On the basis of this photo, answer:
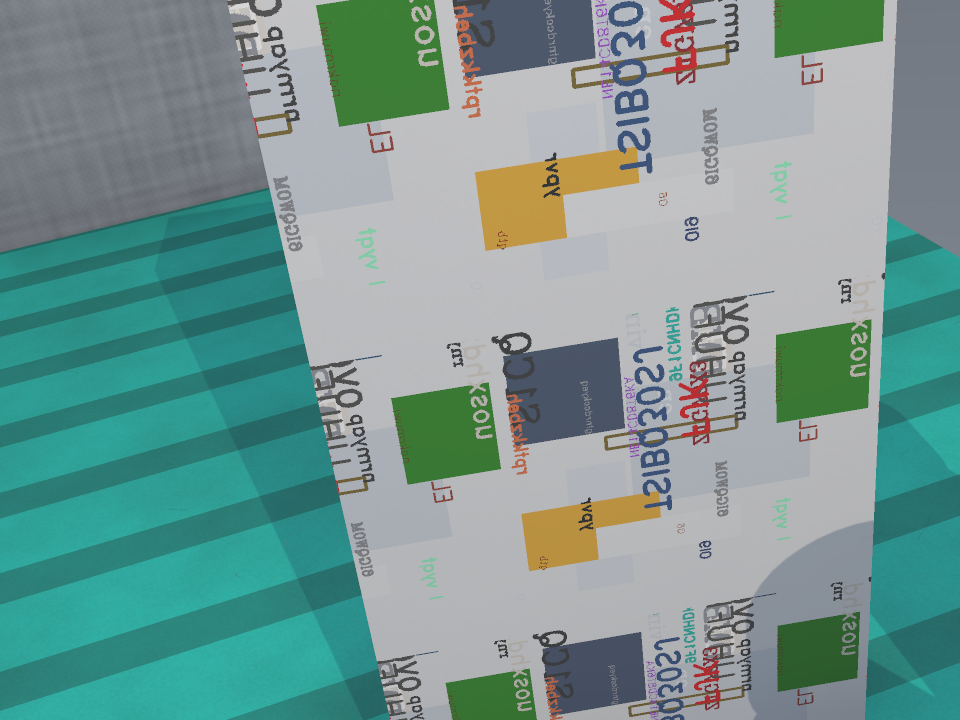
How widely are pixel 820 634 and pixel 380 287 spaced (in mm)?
111

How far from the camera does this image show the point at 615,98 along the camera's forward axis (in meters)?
0.18

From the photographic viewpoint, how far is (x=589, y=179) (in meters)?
0.18

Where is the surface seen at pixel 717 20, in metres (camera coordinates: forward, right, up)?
(0.174, 0.033, 0.048)

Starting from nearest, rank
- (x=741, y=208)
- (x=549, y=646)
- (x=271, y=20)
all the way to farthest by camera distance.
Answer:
(x=271, y=20), (x=741, y=208), (x=549, y=646)

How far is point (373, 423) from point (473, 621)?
4.6 cm

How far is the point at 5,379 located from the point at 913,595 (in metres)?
0.31

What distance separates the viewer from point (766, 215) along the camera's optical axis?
0.19 meters

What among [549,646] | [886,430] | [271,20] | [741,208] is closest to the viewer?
[271,20]

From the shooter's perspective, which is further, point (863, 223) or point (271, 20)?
point (863, 223)

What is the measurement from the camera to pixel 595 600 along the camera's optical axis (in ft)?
0.73

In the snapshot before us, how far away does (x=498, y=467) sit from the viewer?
0.680ft

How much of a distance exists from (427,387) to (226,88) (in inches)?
14.92

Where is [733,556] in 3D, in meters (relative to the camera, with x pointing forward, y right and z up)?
(0.223, 0.046, -0.035)

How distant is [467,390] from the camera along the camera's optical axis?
0.20 metres

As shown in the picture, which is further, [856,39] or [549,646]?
[549,646]

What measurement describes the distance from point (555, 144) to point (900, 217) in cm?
182.0

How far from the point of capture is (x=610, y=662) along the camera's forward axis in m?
0.23

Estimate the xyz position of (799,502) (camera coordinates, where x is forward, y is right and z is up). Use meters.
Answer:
(0.218, 0.056, -0.025)

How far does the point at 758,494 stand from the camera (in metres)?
0.22

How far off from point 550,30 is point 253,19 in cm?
4.1

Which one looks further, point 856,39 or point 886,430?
point 886,430

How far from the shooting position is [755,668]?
0.24 meters
